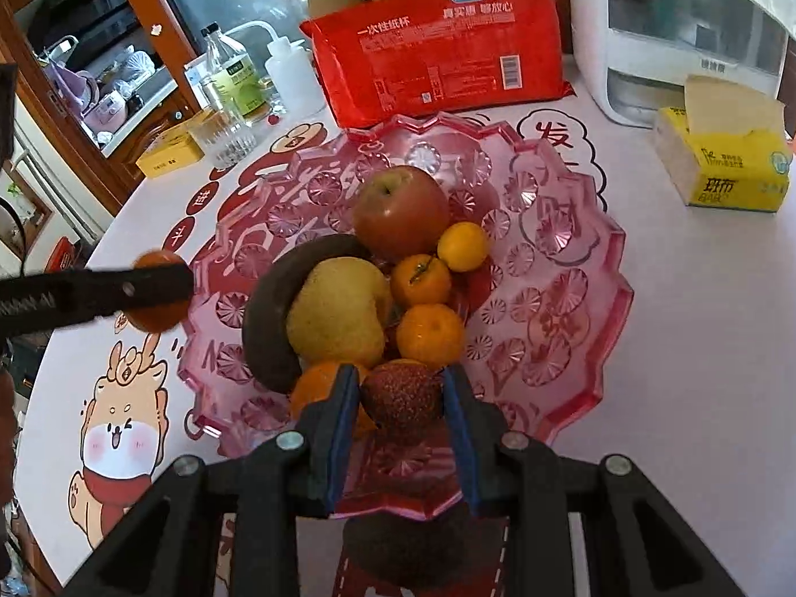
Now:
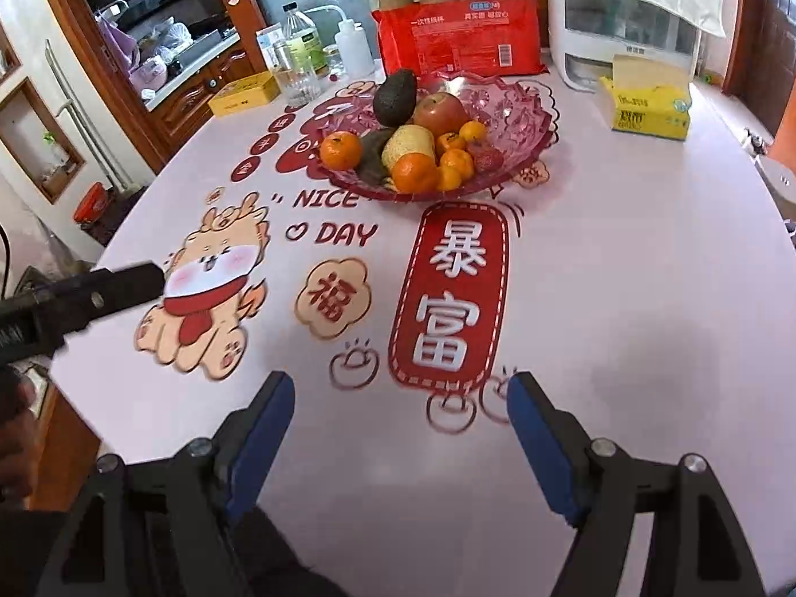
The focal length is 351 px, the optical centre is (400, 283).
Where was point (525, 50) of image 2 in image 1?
[541, 61]
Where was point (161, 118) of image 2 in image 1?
[122, 161]
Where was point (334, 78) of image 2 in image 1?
[274, 119]
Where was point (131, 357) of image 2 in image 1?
[69, 523]
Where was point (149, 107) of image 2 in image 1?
[105, 153]
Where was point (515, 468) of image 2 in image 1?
out of view
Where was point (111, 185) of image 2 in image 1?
[79, 237]
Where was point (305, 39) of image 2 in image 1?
[232, 70]
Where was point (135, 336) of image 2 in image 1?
[68, 501]
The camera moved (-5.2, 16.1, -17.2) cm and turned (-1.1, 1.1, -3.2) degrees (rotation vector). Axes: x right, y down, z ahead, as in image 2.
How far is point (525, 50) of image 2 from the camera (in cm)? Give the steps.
In image 1: (541, 61)
Lens distortion: too large to triangulate
Depth by eye ~ 48.1 cm
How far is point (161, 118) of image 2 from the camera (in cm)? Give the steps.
In image 1: (122, 161)
Lens distortion: too large to triangulate
Depth by eye ~ 116.3 cm
